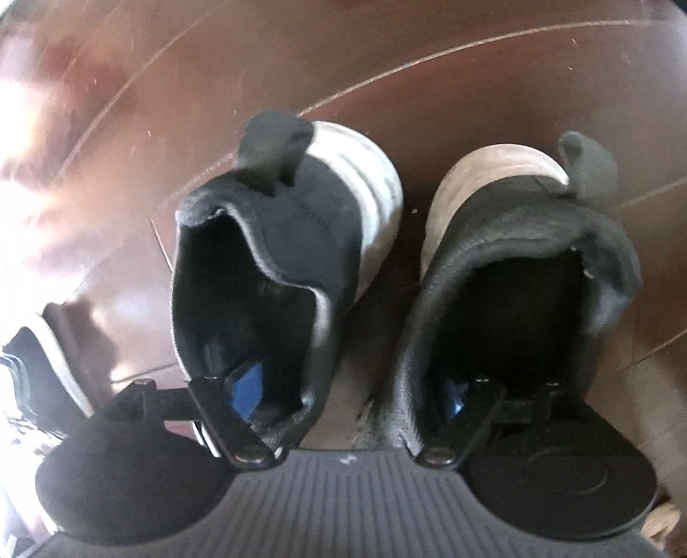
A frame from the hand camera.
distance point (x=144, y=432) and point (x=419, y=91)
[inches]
6.9 inches.

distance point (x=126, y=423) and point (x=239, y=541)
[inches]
1.8 inches.

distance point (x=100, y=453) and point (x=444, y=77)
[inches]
7.6 inches.

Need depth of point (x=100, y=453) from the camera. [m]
0.045 metres.

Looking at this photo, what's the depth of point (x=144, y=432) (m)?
0.057 metres.

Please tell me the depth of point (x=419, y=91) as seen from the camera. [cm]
13.6 centimetres.

